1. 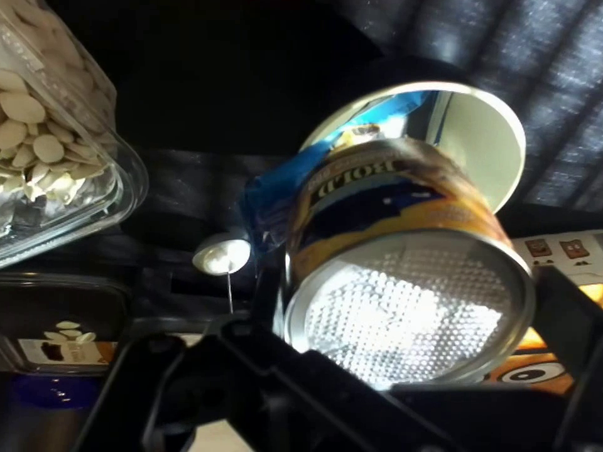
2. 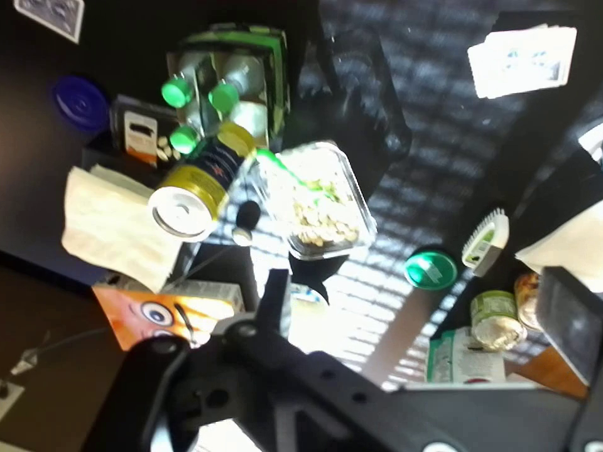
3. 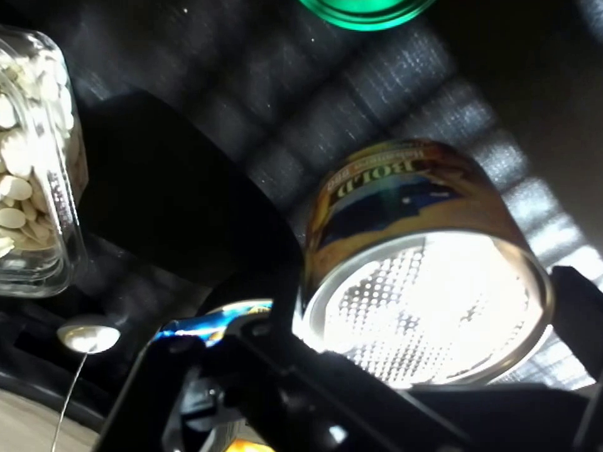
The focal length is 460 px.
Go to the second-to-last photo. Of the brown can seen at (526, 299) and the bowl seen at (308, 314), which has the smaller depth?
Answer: the brown can
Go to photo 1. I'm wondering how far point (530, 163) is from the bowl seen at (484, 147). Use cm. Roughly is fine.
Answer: 10 centimetres
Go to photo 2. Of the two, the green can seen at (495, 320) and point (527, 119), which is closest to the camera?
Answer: point (527, 119)
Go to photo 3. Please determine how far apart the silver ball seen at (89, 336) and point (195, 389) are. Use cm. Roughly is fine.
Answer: 29 centimetres
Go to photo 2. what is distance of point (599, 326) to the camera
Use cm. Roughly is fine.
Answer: 12 centimetres
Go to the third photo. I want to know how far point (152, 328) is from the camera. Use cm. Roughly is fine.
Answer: 38 centimetres
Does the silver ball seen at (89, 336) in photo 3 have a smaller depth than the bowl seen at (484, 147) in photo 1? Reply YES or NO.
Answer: NO
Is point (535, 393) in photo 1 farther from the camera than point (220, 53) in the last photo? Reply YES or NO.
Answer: NO
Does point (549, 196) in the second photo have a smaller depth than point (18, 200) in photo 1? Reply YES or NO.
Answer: NO
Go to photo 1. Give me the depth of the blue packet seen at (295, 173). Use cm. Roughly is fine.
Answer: 19 centimetres
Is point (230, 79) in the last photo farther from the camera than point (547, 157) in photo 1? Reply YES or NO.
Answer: NO
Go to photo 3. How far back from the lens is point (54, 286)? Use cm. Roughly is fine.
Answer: 25 centimetres
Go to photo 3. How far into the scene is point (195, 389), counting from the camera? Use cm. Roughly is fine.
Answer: 10 centimetres
